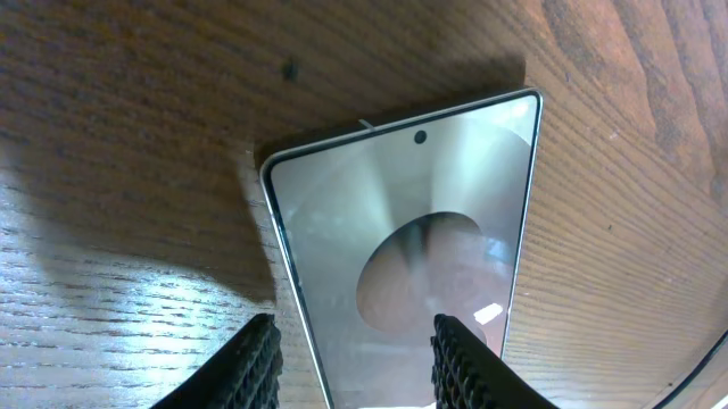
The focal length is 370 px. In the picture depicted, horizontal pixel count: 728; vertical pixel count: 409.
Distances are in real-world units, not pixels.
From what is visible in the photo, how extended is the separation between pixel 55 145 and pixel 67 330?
4.4 cm

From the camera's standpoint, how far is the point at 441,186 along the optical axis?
0.330ft

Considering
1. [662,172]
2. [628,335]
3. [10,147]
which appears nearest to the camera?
[10,147]

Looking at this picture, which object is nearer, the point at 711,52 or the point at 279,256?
the point at 279,256

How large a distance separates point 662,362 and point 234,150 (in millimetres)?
420

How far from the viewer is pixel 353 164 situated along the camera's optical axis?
8.6 centimetres

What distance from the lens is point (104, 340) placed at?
0.088 m

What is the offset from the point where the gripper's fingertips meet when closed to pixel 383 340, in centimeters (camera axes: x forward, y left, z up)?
(2.7, -0.6, -1.1)

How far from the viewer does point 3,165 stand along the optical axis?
66 millimetres

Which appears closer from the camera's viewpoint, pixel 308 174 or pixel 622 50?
pixel 308 174

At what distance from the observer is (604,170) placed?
15.1cm

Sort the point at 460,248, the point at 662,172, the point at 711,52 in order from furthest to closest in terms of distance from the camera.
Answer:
the point at 662,172 > the point at 711,52 > the point at 460,248

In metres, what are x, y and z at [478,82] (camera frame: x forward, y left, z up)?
(0.103, -0.031, 0.034)

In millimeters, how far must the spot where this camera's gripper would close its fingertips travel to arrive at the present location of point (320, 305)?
16

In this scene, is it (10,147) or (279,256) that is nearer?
(10,147)

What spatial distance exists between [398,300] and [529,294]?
0.279ft

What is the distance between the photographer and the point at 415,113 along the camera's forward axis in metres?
0.097

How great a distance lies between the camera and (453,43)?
94 mm

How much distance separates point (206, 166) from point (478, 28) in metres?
0.076

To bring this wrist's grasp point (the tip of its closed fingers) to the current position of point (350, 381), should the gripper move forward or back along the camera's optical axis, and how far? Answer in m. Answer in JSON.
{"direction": "forward", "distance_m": 0.030}

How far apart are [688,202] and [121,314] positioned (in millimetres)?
264

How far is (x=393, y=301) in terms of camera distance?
11.5 centimetres

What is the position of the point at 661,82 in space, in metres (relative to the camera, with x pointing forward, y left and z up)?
(0.141, -0.113, 0.047)

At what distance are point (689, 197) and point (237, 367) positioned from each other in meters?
0.240

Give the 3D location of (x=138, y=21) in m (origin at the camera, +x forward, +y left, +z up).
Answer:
(0.065, 0.041, 0.033)

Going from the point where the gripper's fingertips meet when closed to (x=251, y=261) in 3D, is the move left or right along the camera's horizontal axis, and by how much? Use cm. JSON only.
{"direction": "left", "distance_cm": 2.9}

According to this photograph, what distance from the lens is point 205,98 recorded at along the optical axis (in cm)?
7.5
